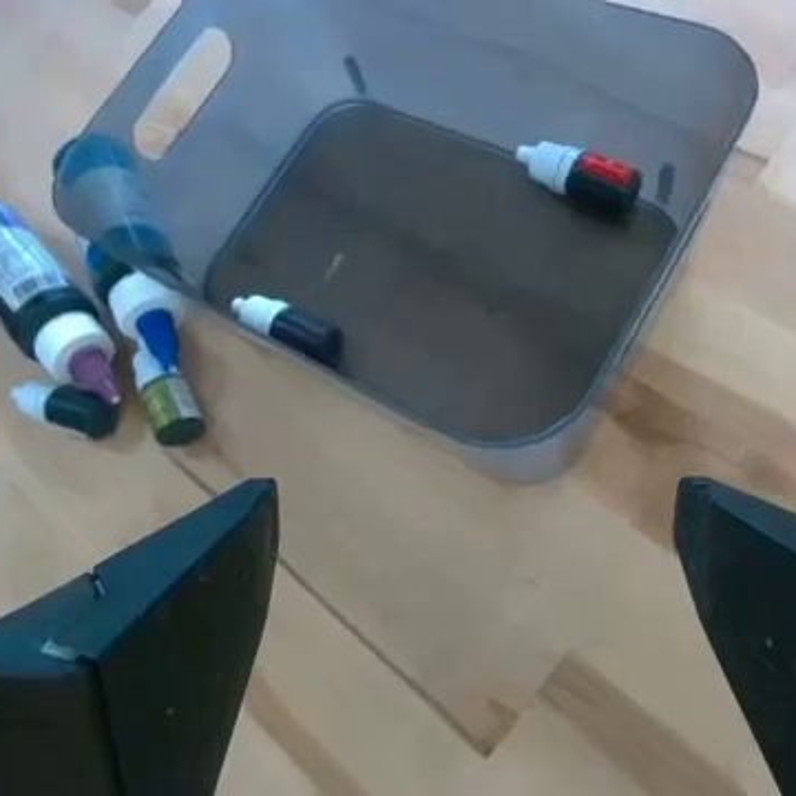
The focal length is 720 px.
(1) Sideways distance, fingertips to the red-capped bottle at <582, 171>? Report lengths in mm. Leave out the unit. Positive means right.
Solution: 47
(2) How far up or down in the gripper frame must the TCP shift to be aligned with the red-capped bottle at <582, 171>? Report lengths in mm. Leave out the unit. Use signs: + is up.
Solution: 40
(3) With 300 millimetres more along my pointing direction, would I still be short of the red-capped bottle at <582, 171>? Return a boolean.
Solution: false
